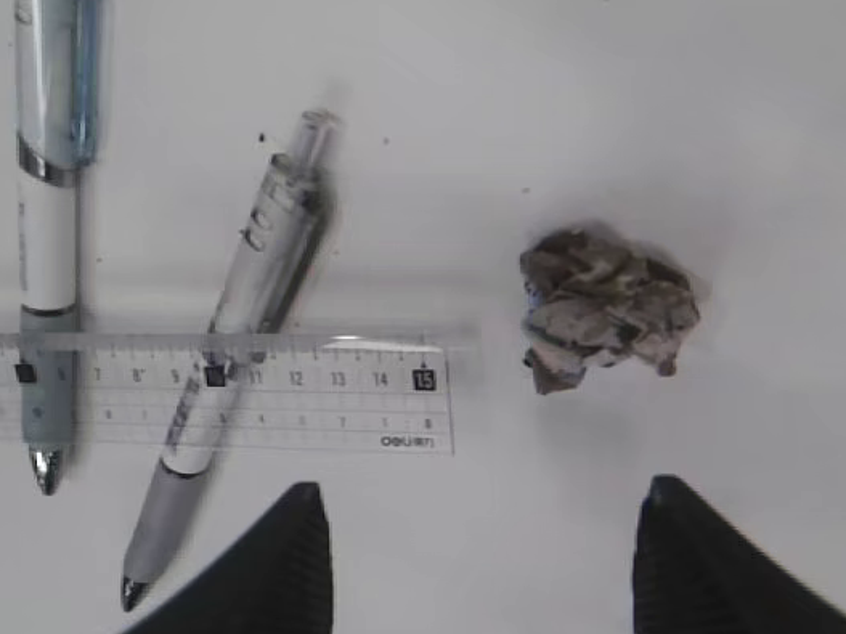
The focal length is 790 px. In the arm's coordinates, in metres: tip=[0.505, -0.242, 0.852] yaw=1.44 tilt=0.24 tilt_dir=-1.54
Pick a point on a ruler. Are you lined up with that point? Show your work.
Ruler: pixel (318, 392)
Where the gripper would land: (523, 368)
Error right in the picture ≈ -0.048 m
Error up in the picture ≈ -0.015 m
Picture right, in the arm's axes = (cos(yaw), sin(yaw)) = (cos(1.44), sin(1.44)) = (0.130, 0.991)
Picture up, in the arm's axes = (-sin(yaw), cos(yaw)) = (-0.991, 0.130)
Move = error right · picture right + error up · picture up = -0.048 · (0.130, 0.991) + (-0.015) · (-0.991, 0.130) = (0.009, -0.050) m
Target = tip + move = (0.505, -0.242) + (0.009, -0.050) = (0.514, -0.292) m
Length of the move = √(0.009² + (-0.050)²) = 0.051 m
Lined up (within 0.02 m)? 0.051 ≥ 0.02, so no
